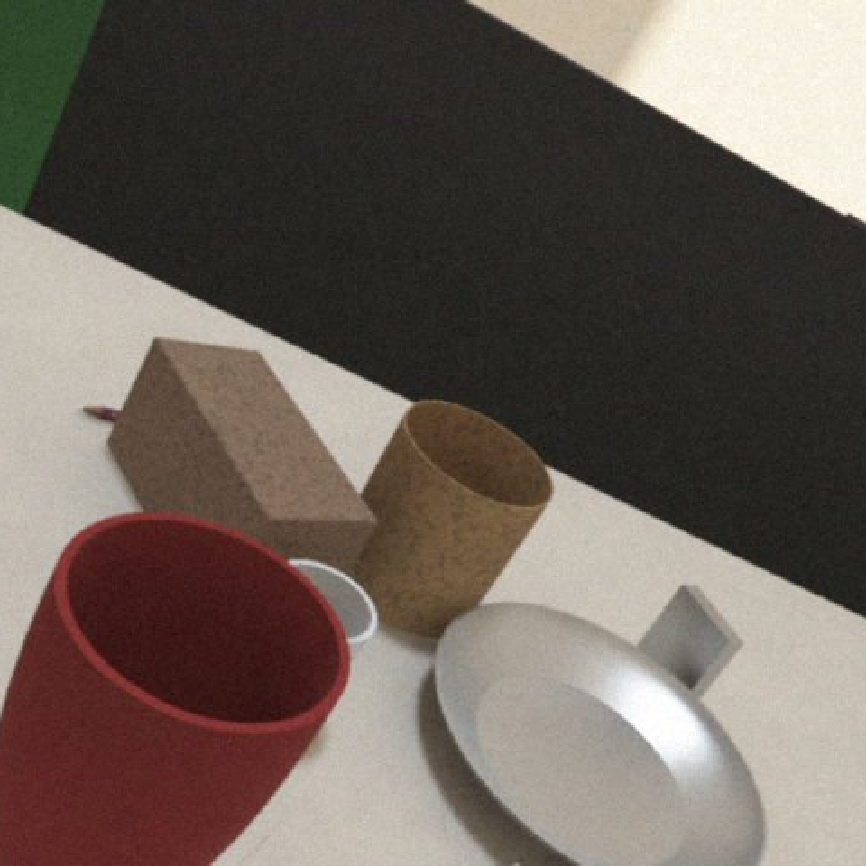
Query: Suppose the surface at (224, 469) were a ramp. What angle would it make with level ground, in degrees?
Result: 89°.
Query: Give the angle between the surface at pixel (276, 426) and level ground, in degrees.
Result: 0°.
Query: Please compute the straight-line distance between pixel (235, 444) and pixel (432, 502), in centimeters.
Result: 10.1 centimeters.
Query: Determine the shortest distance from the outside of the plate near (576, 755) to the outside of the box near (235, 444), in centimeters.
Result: 5.6 centimeters.
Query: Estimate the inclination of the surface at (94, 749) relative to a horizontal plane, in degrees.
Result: 88°.
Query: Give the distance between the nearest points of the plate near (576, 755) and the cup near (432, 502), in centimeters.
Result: 0.3 centimeters.
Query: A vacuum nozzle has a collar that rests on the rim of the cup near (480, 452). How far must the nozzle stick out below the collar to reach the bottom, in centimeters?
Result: 9.1 centimeters.
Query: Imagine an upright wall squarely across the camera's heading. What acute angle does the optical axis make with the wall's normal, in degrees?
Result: 25°.
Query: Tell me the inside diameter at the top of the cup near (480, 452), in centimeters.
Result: 8.6 centimeters.
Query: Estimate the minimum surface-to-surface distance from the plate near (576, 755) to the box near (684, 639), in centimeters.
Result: 0.8 centimeters.
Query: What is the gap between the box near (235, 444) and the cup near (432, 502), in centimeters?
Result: 2.9 centimeters.
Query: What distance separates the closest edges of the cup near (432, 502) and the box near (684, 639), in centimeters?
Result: 10.9 centimeters.
